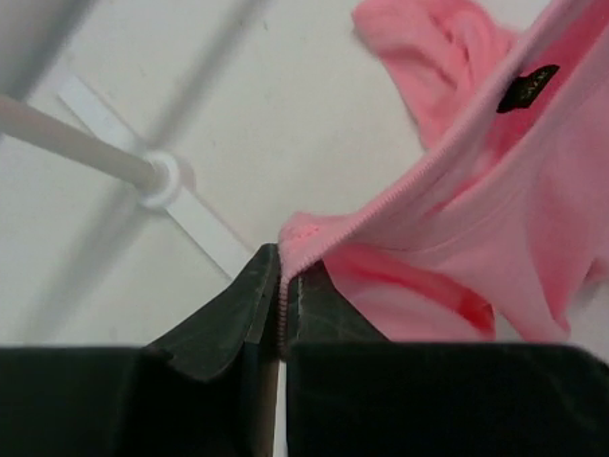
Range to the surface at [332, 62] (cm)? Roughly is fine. It's roughly 49cm from the lens.
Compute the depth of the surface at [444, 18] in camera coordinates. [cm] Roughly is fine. I'd estimate 44cm.
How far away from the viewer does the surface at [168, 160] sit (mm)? Maybe 495mm.
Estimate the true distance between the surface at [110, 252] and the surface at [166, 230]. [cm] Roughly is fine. Best guess: 7cm.
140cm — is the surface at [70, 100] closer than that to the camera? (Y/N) Y.
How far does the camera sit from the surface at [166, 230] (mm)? Approximately 516mm.
